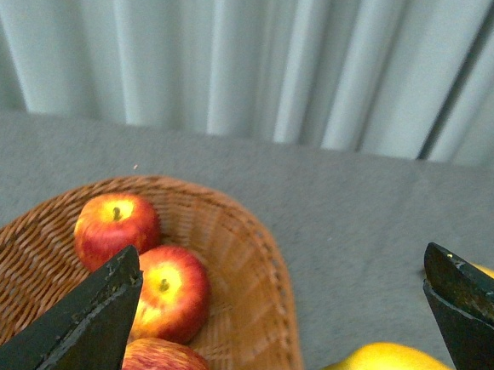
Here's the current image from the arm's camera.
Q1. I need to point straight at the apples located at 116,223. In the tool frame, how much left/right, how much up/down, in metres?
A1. Move 0.111 m left and 0.097 m down.

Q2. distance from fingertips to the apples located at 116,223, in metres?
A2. Something like 0.202 m.

